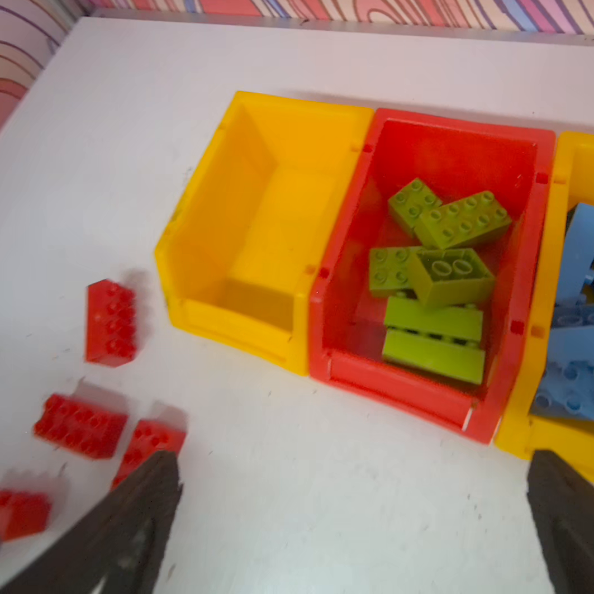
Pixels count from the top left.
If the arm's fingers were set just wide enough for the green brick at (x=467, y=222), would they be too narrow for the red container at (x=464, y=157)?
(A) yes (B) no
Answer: A
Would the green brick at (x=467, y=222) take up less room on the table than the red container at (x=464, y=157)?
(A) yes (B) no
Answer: A
